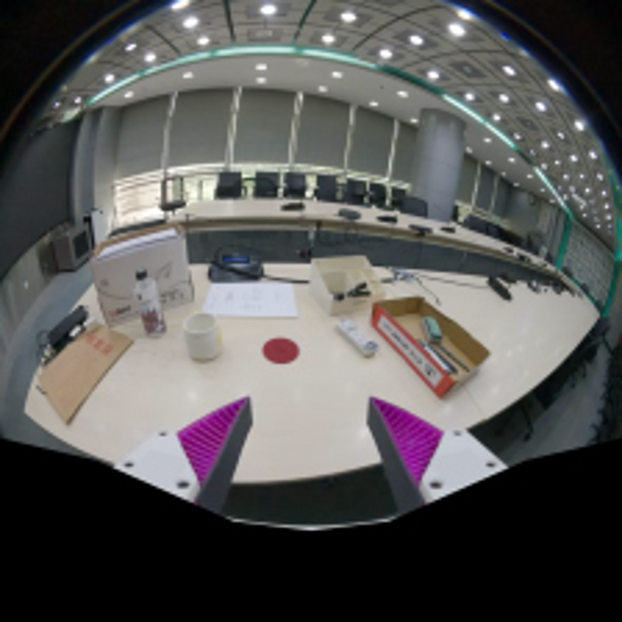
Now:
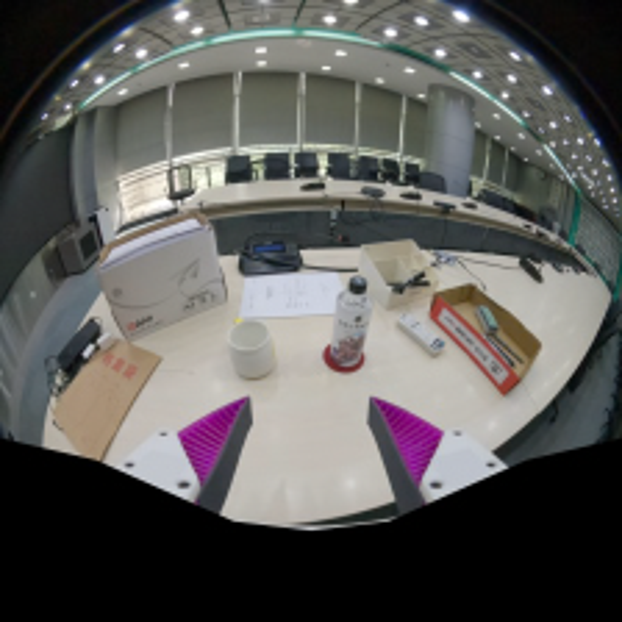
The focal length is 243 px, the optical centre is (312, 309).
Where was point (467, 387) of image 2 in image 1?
[397, 386]
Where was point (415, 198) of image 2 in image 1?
[390, 221]
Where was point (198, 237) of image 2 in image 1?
[172, 244]
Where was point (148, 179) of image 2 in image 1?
[143, 186]
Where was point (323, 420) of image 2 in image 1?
[252, 398]
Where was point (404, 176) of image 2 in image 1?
[390, 201]
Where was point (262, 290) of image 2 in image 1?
[224, 294]
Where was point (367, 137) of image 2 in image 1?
[358, 160]
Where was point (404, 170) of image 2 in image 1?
[390, 195]
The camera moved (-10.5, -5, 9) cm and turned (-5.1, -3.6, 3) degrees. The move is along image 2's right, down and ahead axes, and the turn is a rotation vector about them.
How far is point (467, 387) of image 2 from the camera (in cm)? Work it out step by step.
Same point in image 1: (397, 386)
Lens distortion: too large to triangulate
Depth ~ 44.4 cm
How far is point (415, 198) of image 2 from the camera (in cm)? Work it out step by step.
Same point in image 1: (390, 221)
Lens distortion: too large to triangulate
Depth ~ 193.0 cm
